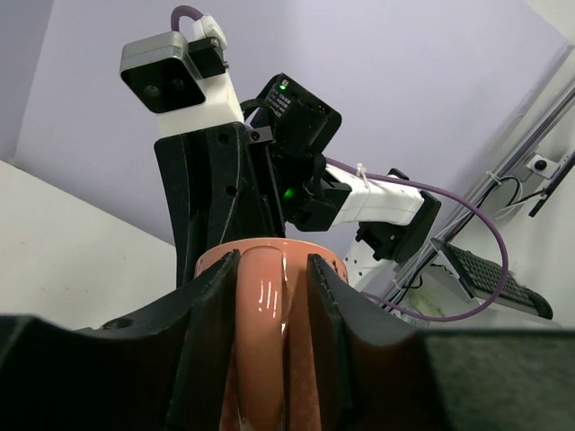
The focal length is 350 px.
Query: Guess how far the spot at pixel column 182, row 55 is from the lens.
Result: 20.2 centimeters.
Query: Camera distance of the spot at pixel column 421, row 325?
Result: 102.1 centimeters.
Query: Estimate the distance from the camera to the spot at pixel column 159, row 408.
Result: 6.4 centimeters.
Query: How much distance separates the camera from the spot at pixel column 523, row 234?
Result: 96.9 centimeters.
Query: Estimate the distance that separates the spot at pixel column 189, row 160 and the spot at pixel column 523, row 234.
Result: 104.5 centimeters.
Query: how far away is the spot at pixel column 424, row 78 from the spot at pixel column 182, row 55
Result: 70.0 centimeters.
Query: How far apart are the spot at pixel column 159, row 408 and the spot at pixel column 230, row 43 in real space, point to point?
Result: 79.3 centimeters.
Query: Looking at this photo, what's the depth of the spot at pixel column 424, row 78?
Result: 76.3 centimeters.
